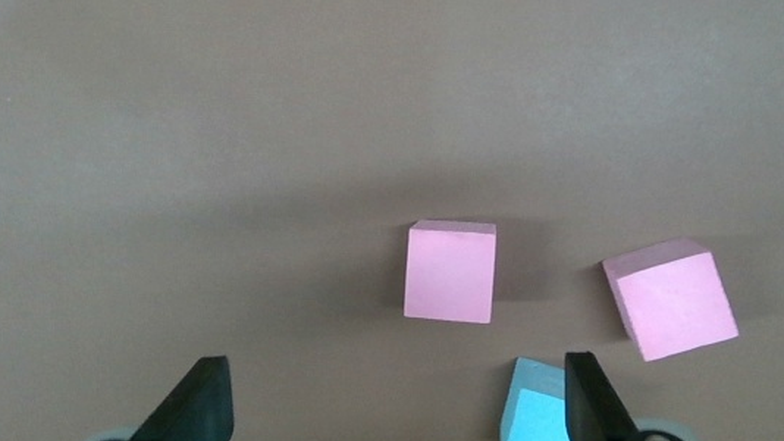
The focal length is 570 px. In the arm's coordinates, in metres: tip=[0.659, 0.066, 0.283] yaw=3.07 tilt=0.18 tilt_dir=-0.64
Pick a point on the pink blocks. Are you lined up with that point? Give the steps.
Pink blocks: pixel (451, 271)
Going straight down, the gripper lands at: (469, 236)
Gap right in the image: about -0.012 m
Gap up in the image: about -0.024 m
Image right, in the arm's axes = (cos(yaw), sin(yaw)) = (cos(3.07), sin(3.07)) = (-0.997, 0.072)
Image up, in the arm's axes = (-sin(yaw), cos(yaw)) = (-0.072, -0.997)
Move = gap right * image right + gap up * image up = -0.012 * (-0.997, 0.072) + (-0.024) * (-0.072, -0.997) = (0.014, 0.023) m
New position = tip + move = (0.659, 0.066) + (0.014, 0.023) = (0.673, 0.089) m
Length of the move = sqrt(0.014^2 + 0.023^2) = 0.027 m
Lined up (within 0.02 m)? 0.027 >= 0.02, so no
